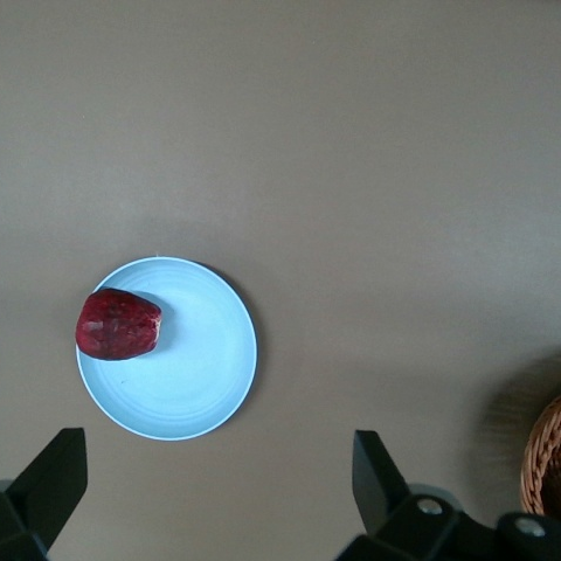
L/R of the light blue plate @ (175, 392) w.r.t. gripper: Left
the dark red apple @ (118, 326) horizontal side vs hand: Left
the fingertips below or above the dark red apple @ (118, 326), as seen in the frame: Below
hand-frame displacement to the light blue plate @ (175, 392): Left: 3 inches, down: 3 inches and forward: 13 inches
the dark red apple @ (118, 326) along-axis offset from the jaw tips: 11 inches
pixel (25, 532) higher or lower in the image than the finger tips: Lower
